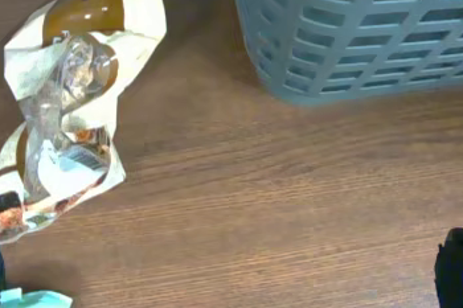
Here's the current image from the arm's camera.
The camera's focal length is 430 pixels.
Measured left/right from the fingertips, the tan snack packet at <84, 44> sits 106 mm left.
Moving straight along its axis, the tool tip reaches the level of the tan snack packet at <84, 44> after 230 mm.
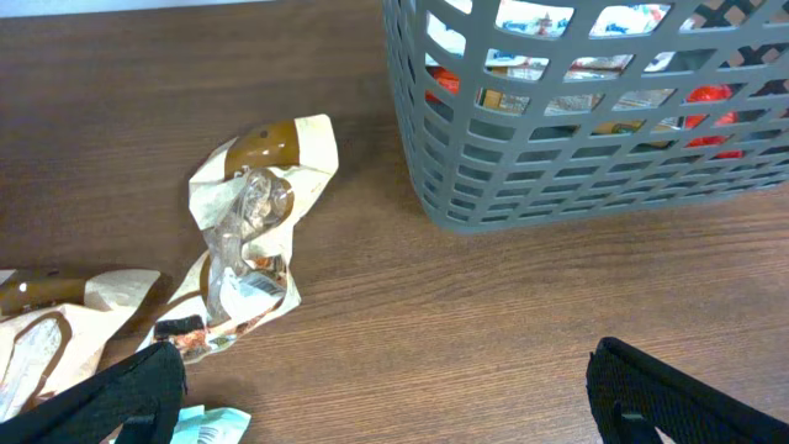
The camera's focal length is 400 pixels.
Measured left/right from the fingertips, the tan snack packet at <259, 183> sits 106 mm left.
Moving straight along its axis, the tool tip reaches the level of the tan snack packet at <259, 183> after 225 mm.
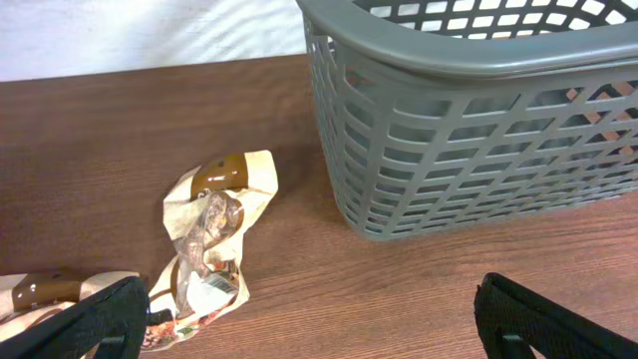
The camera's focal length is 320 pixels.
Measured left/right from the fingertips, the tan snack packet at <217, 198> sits 105 mm left.
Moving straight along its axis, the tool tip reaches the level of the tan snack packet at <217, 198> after 219 mm.
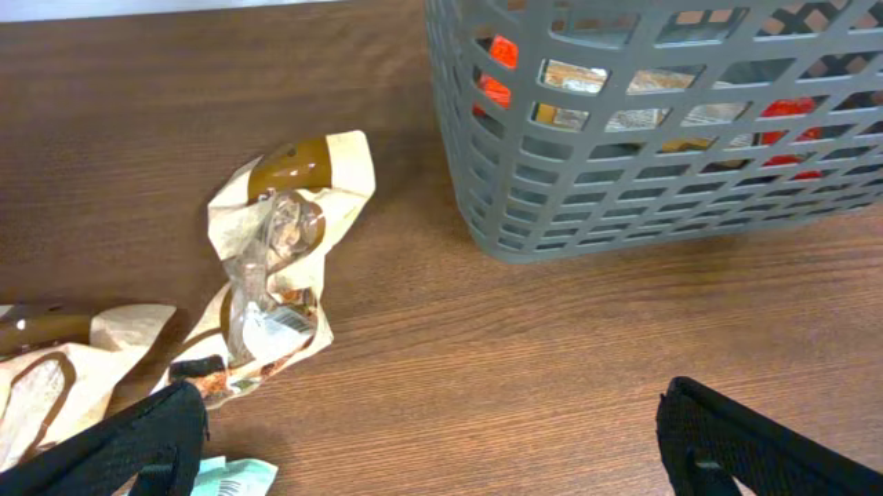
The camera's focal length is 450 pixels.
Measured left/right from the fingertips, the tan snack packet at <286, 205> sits 111 mm left.
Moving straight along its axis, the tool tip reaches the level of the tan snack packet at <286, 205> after 228 mm.
